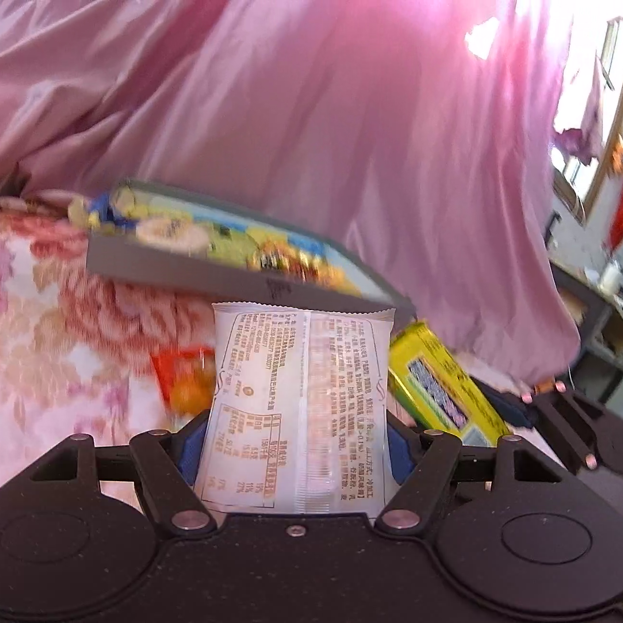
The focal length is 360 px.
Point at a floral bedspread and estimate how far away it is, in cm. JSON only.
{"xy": [5, 307], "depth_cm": 22.6}
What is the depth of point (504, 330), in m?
0.673
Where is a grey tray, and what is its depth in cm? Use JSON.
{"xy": [178, 269], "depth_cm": 26.7}
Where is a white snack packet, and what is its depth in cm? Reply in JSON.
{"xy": [300, 408], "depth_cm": 13.5}
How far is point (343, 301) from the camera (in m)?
0.340
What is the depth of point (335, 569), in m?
0.049
